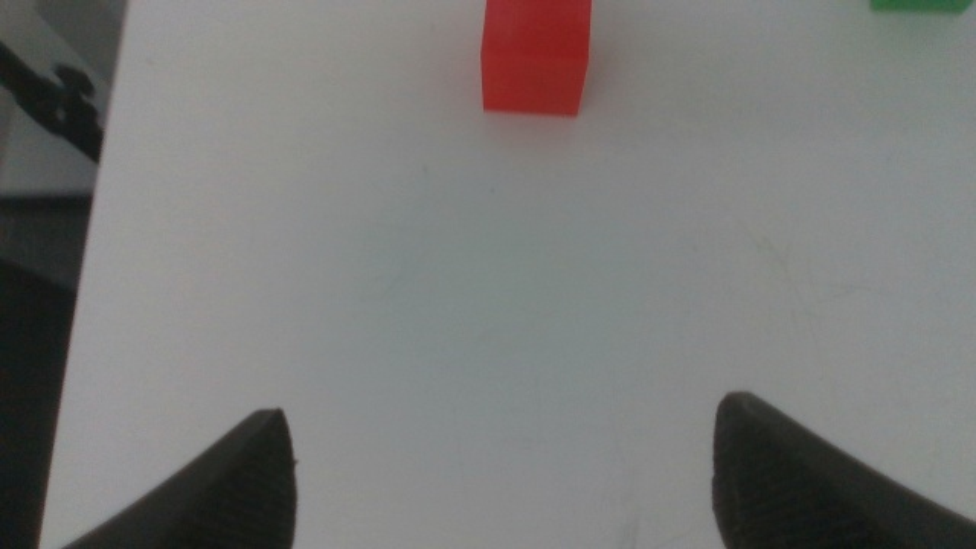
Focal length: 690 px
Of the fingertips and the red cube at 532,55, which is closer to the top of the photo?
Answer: the red cube at 532,55
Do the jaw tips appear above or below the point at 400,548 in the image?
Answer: above
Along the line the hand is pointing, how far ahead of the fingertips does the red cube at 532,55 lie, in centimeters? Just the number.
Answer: 23.9
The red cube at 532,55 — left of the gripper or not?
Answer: no
